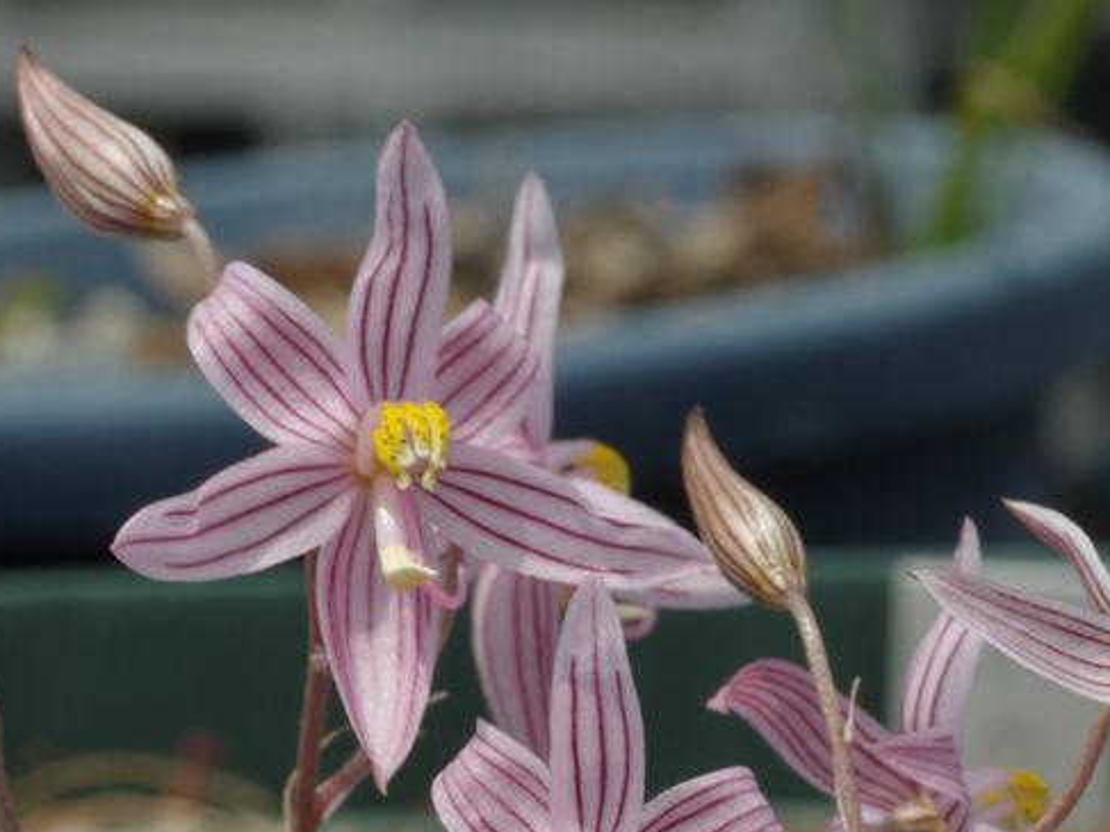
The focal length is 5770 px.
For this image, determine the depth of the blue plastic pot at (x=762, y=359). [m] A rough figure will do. Somewhere near 0.89 m.
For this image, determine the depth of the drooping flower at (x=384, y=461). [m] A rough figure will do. Somewhere near 0.44 m.
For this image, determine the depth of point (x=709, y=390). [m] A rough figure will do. Somewhere near 0.88 m.
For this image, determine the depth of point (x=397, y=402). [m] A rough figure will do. Somewhere near 0.45 m.
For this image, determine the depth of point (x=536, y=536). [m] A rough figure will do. Somewhere near 0.45 m.
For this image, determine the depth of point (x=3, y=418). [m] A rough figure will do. Somewhere near 0.89 m.
